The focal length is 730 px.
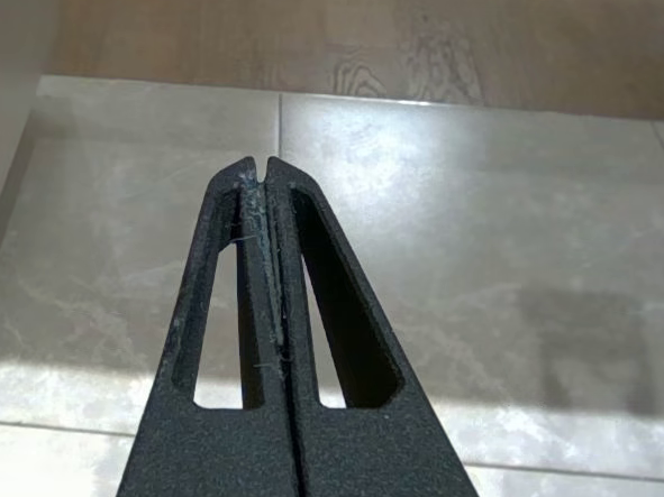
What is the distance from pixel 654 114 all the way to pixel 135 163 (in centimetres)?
87.3

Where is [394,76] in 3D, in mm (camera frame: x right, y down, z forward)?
(103, -299, 1301)

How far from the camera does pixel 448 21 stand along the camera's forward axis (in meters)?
1.44

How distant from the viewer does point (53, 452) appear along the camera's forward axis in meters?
0.78

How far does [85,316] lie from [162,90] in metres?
0.45

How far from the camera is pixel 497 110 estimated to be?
4.191ft

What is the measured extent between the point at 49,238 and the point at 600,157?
0.85 metres

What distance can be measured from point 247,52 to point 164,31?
6.25 inches

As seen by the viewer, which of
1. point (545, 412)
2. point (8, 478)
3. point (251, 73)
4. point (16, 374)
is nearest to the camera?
point (8, 478)

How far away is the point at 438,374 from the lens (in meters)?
0.93

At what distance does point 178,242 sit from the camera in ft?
3.23

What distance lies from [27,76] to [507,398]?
0.74 meters

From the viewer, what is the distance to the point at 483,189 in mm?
1150

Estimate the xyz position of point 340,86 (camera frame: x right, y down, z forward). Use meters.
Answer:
(0.010, -0.275, 1.260)

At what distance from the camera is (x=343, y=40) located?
4.435ft

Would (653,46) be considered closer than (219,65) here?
No

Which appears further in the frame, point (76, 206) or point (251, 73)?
point (251, 73)

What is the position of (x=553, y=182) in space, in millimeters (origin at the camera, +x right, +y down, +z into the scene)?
(326, -102, 1186)

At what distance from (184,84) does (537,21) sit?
710 mm

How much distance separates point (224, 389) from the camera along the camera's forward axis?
2.639 feet

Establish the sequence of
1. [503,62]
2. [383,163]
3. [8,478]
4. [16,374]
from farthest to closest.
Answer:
[503,62] > [383,163] > [16,374] > [8,478]

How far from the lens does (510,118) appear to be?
126.6 centimetres
